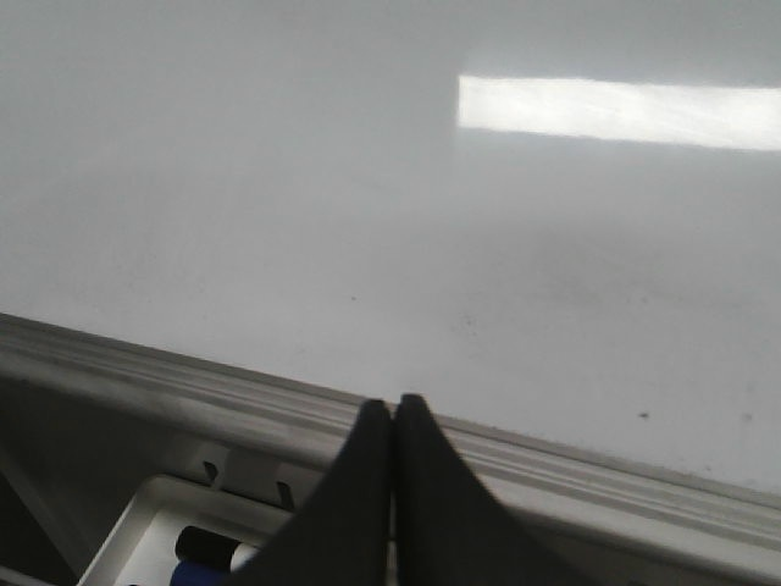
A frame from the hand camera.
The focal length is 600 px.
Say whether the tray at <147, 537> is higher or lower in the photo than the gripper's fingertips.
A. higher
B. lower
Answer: B
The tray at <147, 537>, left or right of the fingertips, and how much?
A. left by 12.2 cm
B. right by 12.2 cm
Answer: A
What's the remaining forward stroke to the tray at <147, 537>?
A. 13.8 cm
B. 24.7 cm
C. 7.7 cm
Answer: A
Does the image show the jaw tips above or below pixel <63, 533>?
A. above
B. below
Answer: A
